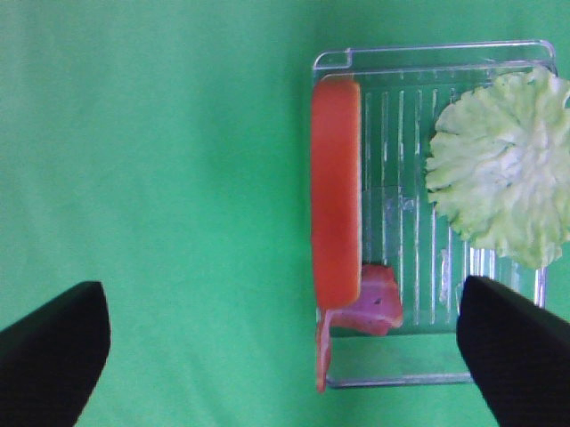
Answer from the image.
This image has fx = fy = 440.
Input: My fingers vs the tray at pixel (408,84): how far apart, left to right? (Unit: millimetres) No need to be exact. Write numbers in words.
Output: eighty-five millimetres to the right
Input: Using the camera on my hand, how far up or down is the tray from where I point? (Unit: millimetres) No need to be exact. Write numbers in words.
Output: thirty-seven millimetres up
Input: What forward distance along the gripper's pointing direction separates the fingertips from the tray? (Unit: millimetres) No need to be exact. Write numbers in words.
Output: one hundred ninety-five millimetres
